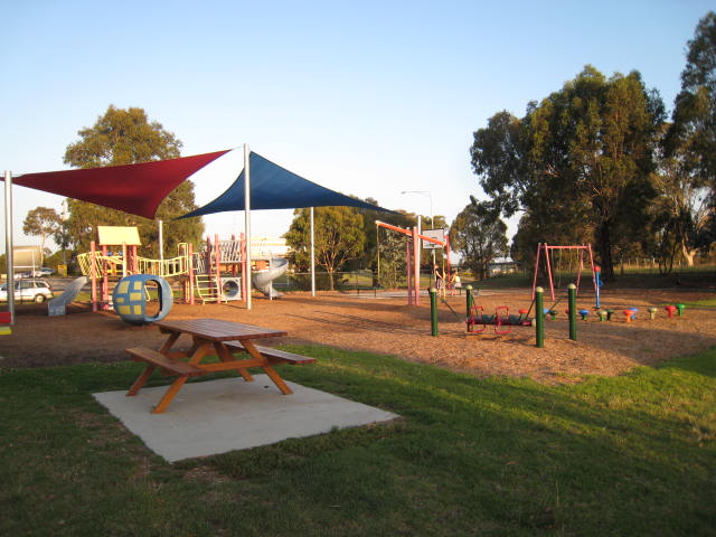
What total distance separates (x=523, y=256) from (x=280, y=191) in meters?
32.6

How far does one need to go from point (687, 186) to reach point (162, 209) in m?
36.0

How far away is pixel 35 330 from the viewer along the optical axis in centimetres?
1245

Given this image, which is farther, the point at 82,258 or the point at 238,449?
the point at 82,258

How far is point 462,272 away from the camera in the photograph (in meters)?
56.2

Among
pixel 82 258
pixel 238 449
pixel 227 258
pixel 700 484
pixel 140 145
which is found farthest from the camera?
pixel 140 145

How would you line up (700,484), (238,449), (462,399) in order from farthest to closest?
(462,399), (238,449), (700,484)

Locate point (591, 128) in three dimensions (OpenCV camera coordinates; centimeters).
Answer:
(1147, -691, 2850)

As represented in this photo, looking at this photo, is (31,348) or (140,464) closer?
(140,464)

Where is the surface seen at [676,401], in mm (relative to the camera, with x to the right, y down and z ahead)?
(3113, 1297, 5668)

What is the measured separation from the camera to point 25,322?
1412cm

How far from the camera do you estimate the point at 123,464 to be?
3.86 m

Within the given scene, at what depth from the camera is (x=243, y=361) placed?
569cm

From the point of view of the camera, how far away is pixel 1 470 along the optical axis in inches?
146

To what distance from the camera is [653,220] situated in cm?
2812

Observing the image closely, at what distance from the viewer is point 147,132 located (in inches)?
1772

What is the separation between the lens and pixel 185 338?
34.4 feet

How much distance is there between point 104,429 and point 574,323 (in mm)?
7587

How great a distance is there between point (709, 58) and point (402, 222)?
36.8 meters

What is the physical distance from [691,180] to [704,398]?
25.8 m

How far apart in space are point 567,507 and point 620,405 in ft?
8.83

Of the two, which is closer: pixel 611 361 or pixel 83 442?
pixel 83 442

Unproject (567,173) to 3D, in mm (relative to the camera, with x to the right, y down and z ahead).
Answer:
(10844, -4887, 29953)
